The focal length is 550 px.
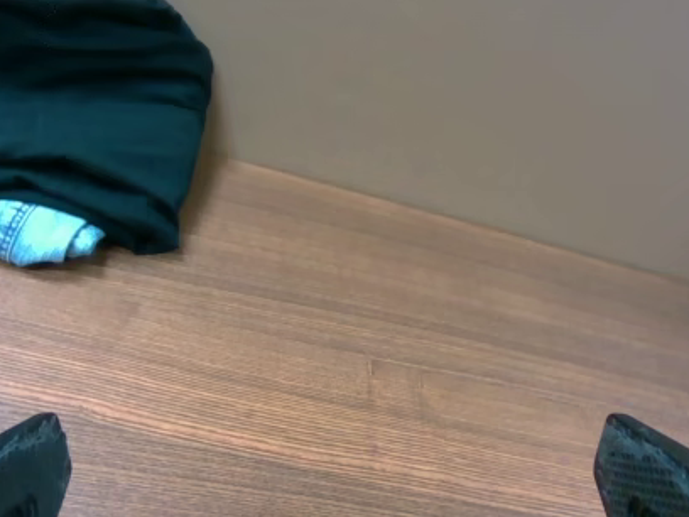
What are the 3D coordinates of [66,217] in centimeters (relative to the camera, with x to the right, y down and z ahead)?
(-18.8, -2.8, 36.8)

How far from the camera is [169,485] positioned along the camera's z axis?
26.5cm

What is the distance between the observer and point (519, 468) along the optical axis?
0.34m

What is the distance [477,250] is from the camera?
1.926 ft

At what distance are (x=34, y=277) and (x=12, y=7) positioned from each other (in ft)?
0.78

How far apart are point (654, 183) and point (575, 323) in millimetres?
218

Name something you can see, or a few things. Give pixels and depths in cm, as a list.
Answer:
- beige wall (558, 95): 56.0 cm

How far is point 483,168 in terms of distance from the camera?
607 millimetres

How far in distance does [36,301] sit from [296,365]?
6.61 inches

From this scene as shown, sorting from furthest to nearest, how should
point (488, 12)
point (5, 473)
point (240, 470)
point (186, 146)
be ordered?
point (488, 12) → point (186, 146) → point (240, 470) → point (5, 473)

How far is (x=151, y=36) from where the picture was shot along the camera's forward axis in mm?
489

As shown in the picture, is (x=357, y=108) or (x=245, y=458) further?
(x=357, y=108)

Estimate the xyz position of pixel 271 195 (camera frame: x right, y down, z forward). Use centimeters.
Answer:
(-7.4, -6.4, 55.5)

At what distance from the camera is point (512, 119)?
22.60 inches

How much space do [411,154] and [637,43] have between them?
24.4 centimetres

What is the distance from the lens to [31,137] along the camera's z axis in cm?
38.8

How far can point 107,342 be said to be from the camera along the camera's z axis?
1.075 feet

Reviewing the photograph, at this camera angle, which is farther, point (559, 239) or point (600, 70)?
point (559, 239)
